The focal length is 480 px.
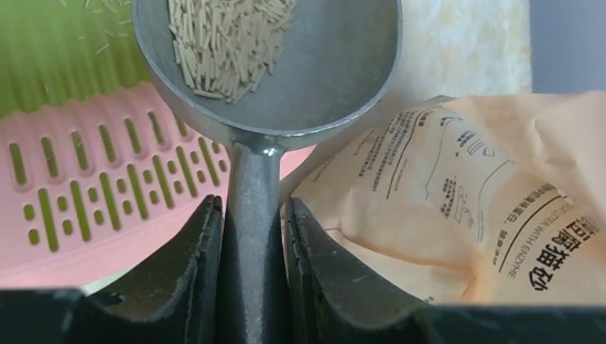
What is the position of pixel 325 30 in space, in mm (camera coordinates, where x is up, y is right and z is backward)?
(49, 7, -165)

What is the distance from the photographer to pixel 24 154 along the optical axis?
172 millimetres

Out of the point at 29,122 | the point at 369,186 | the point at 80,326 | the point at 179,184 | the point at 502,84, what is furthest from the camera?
the point at 502,84

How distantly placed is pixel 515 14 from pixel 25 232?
625mm

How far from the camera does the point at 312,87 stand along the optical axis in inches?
6.12

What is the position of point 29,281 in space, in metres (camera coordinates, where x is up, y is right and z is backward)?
(-0.043, -0.107, -0.177)

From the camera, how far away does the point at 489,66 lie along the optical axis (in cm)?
59.5

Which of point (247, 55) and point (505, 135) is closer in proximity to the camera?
point (247, 55)

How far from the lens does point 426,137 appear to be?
0.347 metres

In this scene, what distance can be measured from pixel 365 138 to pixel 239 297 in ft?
0.894

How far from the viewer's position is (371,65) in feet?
0.501

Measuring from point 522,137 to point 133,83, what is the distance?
21.7 cm

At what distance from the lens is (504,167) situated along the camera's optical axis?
0.301m

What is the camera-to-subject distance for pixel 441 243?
317mm

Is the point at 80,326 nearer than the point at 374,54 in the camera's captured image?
Yes

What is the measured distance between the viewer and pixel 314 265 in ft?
0.311

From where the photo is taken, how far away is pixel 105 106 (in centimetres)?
19.8

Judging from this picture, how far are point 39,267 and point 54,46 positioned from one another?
0.132 meters

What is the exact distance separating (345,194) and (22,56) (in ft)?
0.730

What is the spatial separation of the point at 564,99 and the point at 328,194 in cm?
16.7

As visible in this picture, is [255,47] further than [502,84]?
No

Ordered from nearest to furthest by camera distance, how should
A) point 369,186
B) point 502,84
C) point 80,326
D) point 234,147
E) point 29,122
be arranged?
point 80,326 → point 234,147 → point 29,122 → point 369,186 → point 502,84

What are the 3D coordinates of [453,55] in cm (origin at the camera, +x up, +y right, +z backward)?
(12.8, 16.3, -53.5)
